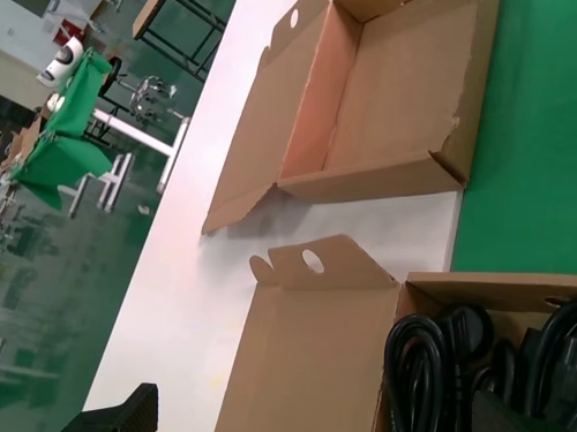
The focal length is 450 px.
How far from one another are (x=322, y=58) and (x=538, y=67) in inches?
9.08

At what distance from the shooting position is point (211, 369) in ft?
1.704

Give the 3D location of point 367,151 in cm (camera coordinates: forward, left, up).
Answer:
(46.1, -8.0, 6.6)

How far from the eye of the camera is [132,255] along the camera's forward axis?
300.5 cm

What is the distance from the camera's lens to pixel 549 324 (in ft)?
0.783

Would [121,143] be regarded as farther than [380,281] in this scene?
Yes

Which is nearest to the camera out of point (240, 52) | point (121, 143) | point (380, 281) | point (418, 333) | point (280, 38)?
point (418, 333)

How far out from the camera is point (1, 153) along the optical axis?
11.615 feet

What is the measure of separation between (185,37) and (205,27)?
364 mm

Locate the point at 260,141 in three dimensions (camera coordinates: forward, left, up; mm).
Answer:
(570, 35, 94)

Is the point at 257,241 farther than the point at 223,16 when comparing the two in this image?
No

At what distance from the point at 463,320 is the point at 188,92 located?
133.73 inches

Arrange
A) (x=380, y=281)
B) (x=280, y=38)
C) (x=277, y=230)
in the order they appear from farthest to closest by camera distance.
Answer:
(x=280, y=38) > (x=277, y=230) > (x=380, y=281)

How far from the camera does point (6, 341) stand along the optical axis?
458.1 centimetres

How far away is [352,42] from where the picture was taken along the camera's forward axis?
53.6 cm

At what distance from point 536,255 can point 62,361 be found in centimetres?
361.0

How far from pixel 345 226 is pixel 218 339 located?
21.2 cm

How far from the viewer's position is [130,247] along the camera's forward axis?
308.4 cm

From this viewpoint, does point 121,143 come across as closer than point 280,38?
No

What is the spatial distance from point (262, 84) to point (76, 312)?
3.354m

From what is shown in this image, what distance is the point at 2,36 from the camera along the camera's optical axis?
5522 millimetres

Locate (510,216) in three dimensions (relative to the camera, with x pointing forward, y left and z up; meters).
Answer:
(0.325, -0.161, 0.000)

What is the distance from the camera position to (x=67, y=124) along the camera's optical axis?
2.356 meters
